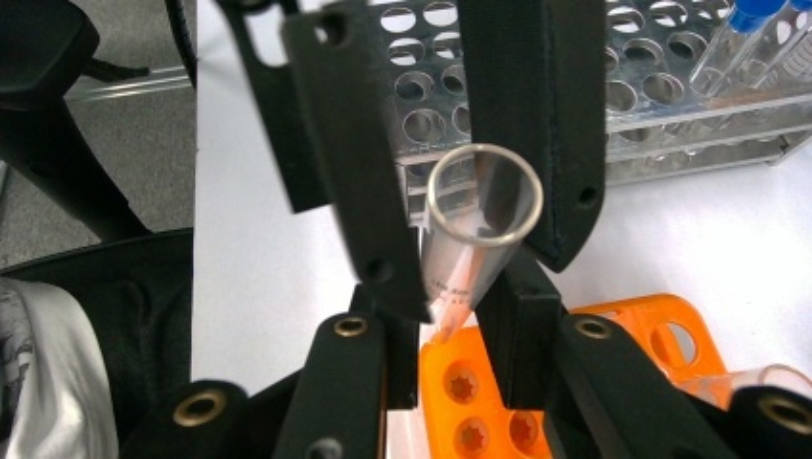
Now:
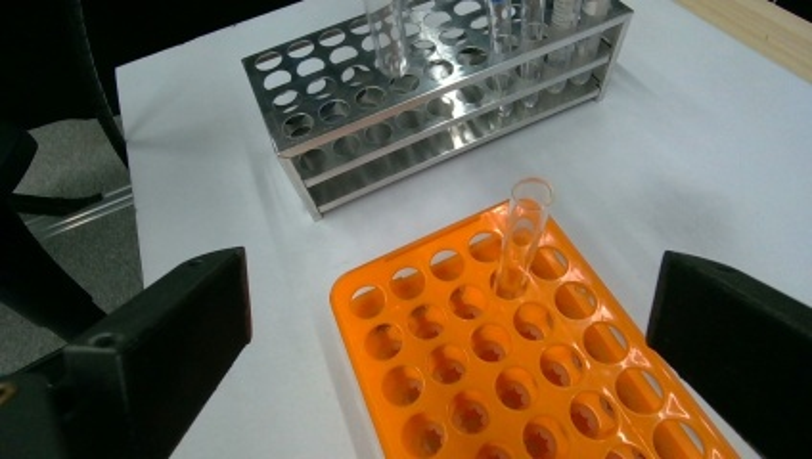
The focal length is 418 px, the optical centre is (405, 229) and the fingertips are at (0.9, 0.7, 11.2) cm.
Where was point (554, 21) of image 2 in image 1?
[785, 68]
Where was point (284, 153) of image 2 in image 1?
[400, 161]
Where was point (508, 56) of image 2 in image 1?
[707, 100]
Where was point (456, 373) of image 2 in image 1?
out of view
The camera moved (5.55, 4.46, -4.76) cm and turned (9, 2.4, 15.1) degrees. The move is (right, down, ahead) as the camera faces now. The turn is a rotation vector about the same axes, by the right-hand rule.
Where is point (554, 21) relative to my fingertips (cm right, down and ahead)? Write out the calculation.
Match in image 1: (785, 68)
Lens distortion: small
Without the rotation = (785, 68) rotated by (-9, -2.4, -15.1) degrees = (692, 62)
Shift in x = 692 − 554 = 138 px
Pixels from centre = 692 − 405 = 287 px
Depth = (focal length × move right − pixels from centre × move ahead) ÷ shift = (418 × 5.55 − 287 × (-4.76)) ÷ 138 = (2319.9 − (-1366.12)) ÷ 138 = 3686.02 ÷ 138 = 26.7 cm
Right of the camera = (x − centre x) × depth ÷ focal length = (554 − 405) × 26.7 ÷ 418 = 9.5 cm
Down from the camera = (y − centre y) × depth ÷ focal length = (21 − 229) × 26.7 ÷ 418 = -13.3 cm
From the fingertips = (right, down, depth) − fingertips = (9.5, -13.3, 26.7) − (0.9, 0.7, 11.2) = (8.6, -14.0, 15.5) cm
If I closed now, would that point be between the fingertips? no
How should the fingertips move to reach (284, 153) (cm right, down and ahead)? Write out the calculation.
Match in image 1: (400, 161)
Lens distortion: small
Without the rotation = (400, 161) rotated by (-9, -2.4, -15.1) degrees = (374, 232)
Shift in x = 374 − 284 = 90 px
Pixels from centre = 374 − 405 = -31 px
Depth = (focal length × move right − pixels from centre × move ahead) ÷ shift = (418 × 5.55 − (-31) × (-4.76)) ÷ 90 = (2319.9 − 147.56) ÷ 90 = 2172.34 ÷ 90 = 24.1 cm
Right of the camera = (x − centre x) × depth ÷ focal length = (284 − 405) × 24.1 ÷ 418 = -7.0 cm
Down from the camera = (y − centre y) × depth ÷ focal length = (153 − 229) × 24.1 ÷ 418 = -4.4 cm
From the fingertips = (right, down, depth) − fingertips = (-7.0, -4.4, 24.1) − (0.9, 0.7, 11.2) = (-7.9, -5.1, 12.9) cm
If I closed now, would that point be between the fingertips? no
